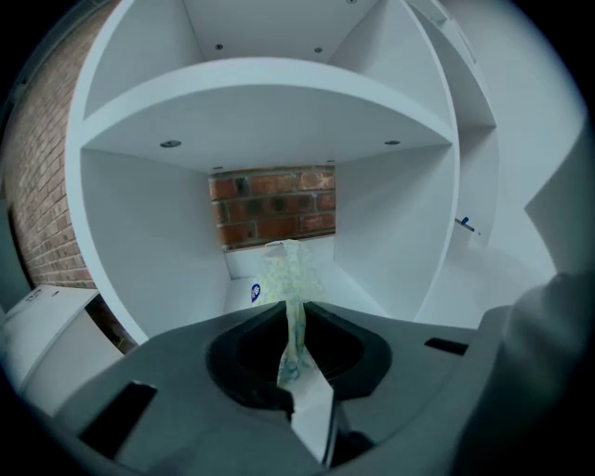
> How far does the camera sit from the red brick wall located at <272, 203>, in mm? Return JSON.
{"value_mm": 355}
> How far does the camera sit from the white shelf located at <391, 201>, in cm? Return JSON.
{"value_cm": 16.5}
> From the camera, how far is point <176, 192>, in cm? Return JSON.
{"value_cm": 12.5}
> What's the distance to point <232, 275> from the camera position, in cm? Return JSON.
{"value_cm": 29.4}
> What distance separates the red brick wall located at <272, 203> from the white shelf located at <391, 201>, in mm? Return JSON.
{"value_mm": 271}
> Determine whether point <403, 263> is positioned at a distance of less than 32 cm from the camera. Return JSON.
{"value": true}
